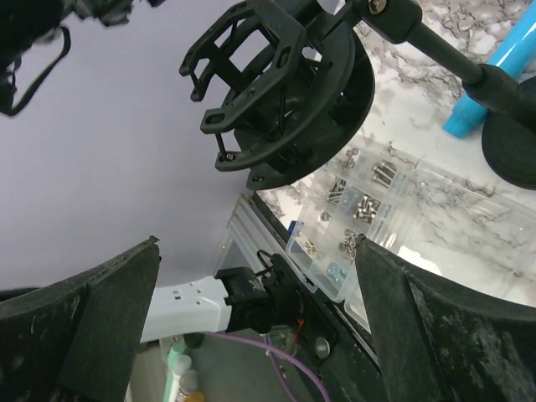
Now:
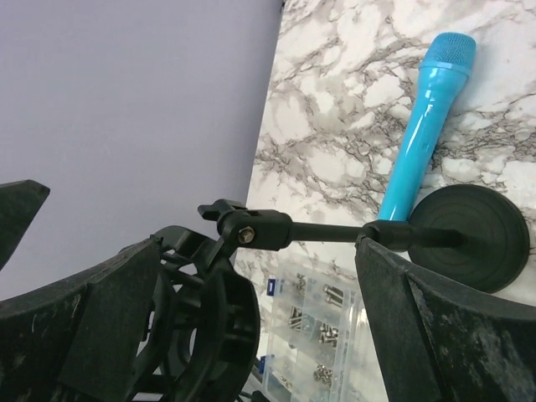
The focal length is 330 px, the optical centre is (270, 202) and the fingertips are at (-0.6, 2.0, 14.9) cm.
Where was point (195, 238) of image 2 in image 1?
[314, 7]
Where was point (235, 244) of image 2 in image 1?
[363, 12]
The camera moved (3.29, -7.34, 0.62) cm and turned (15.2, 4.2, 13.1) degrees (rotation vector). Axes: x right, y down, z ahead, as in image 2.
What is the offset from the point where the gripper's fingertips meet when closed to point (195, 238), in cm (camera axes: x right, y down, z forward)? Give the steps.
In image 1: (314, 7)
Lens distortion: small
Without the rotation = (314, 7) rotated by (-15.2, -4.2, -13.1) degrees = (255, 109)
Disparity in y = 109 - 238 = -129 px
Pixels from centre = 109 - 202 = -93 px
Depth = (focal length * move down - pixels from centre * move ahead) / disparity = (330 * (-7.34) - (-93) * 0.62) / (-129) = (-2422.2 - (-57.66)) / (-129) = -2364.54 / (-129) = 18.3 cm
Right of the camera = (x - centre x) * depth / focal length = (195 - 270) * 18.3 / 330 = -4.2 cm
Down from the camera = (y - centre y) * depth / focal length = (238 - 202) * 18.3 / 330 = 2.0 cm
From the fingertips = (right, down, depth) - fingertips = (-4.2, 2.0, 18.3) - (-0.6, 2.0, 14.9) = (-3.6, 0.0, 3.4) cm
Would the fingertips close on that exact spot? no
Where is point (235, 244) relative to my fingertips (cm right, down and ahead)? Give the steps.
In image 1: (363, 12)
Lens distortion: small
Without the rotation = (363, 12) rotated by (-15.2, -4.2, -13.1) degrees = (298, 105)
Disparity in y = 105 - 244 = -139 px
Pixels from centre = 105 - 202 = -97 px
Depth = (focal length * move down - pixels from centre * move ahead) / disparity = (330 * (-7.34) - (-97) * 0.62) / (-139) = (-2422.2 - (-60.14)) / (-139) = -2362.06 / (-139) = 17.0 cm
Right of the camera = (x - centre x) * depth / focal length = (235 - 270) * 17.0 / 330 = -1.8 cm
Down from the camera = (y - centre y) * depth / focal length = (244 - 202) * 17.0 / 330 = 2.2 cm
From the fingertips = (right, down, depth) - fingertips = (-1.8, 2.2, 17.0) - (-0.6, 2.0, 14.9) = (-1.2, 0.2, 2.1) cm
Would the fingertips close on that exact spot? maybe
